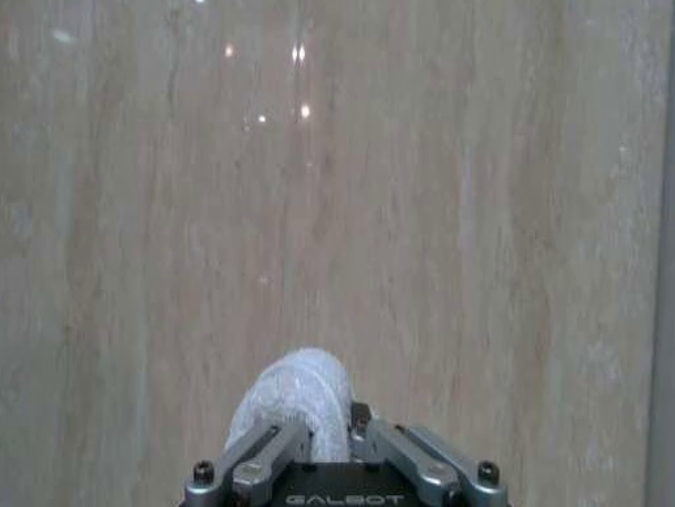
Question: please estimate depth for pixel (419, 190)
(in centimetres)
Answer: 29.4 cm

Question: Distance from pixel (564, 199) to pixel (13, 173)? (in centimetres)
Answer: 38.3 cm

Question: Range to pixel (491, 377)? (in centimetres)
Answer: 29.0 cm

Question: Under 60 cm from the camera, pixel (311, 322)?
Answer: yes

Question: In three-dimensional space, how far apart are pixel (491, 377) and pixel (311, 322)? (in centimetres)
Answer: 12.4 cm

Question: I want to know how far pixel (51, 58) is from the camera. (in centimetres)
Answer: 28.6 cm

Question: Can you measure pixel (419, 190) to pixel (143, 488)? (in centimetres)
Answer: 24.5 cm

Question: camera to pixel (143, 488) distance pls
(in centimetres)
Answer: 27.8 cm

